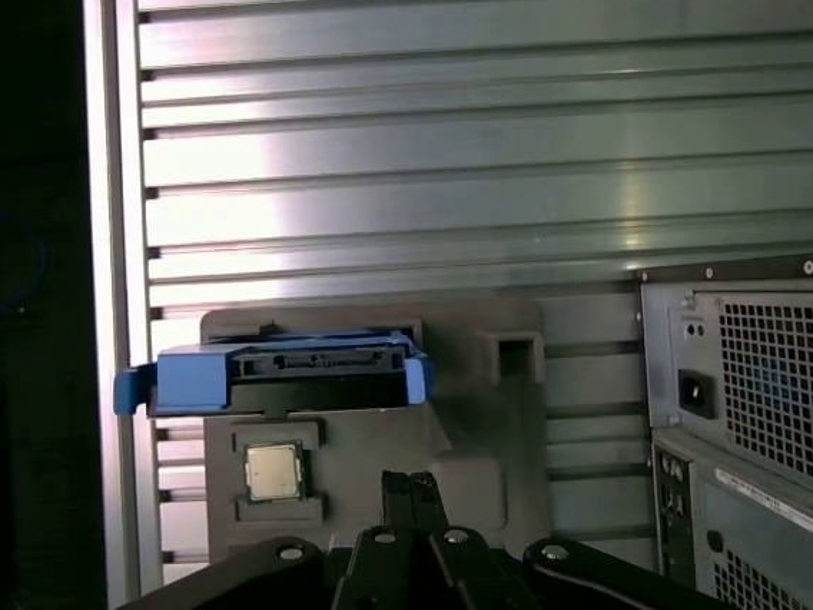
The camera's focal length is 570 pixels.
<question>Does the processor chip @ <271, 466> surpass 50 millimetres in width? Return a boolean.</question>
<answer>False</answer>
